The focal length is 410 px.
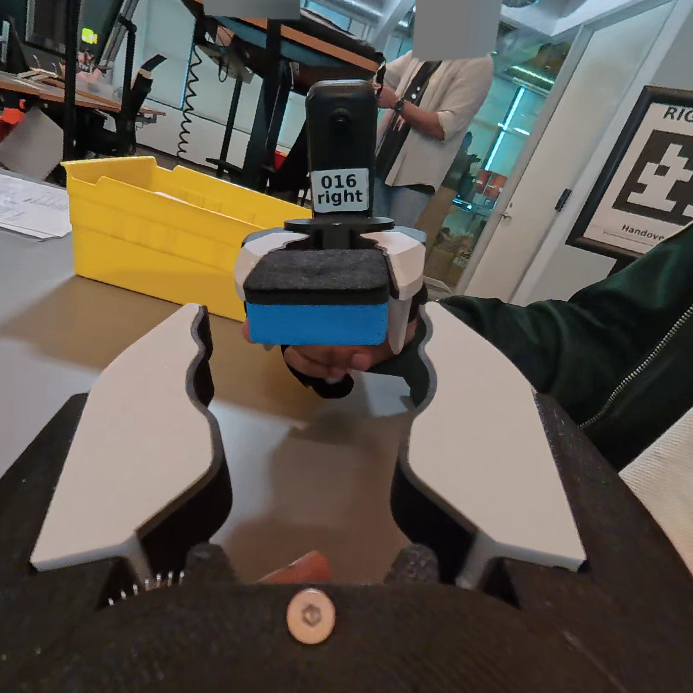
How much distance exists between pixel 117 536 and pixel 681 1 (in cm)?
365.8

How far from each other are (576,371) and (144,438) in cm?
38.9

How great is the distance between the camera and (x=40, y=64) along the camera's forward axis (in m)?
2.754

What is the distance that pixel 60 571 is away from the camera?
5.6 cm

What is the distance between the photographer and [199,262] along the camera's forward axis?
1.221 feet

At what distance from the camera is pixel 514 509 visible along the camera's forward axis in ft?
0.226

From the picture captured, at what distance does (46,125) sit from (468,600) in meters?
3.470

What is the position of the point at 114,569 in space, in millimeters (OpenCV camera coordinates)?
(-34, 32, 58)

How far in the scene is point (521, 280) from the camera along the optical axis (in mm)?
3205

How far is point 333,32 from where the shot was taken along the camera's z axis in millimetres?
1465

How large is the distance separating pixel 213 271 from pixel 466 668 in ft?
1.231

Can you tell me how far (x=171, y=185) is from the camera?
516 millimetres

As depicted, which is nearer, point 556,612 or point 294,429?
point 556,612

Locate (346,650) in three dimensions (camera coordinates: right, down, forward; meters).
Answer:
(0.000, 0.035, 0.048)

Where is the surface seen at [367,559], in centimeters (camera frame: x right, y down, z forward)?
(1.0, 11.1, 21.7)

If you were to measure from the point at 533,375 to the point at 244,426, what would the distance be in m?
0.255

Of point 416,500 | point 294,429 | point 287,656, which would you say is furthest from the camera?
point 294,429

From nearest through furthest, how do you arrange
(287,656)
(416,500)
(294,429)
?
(287,656) < (416,500) < (294,429)

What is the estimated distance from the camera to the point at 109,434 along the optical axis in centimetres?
7.7

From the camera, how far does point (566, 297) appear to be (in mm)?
2822

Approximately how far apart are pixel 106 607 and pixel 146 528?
14mm
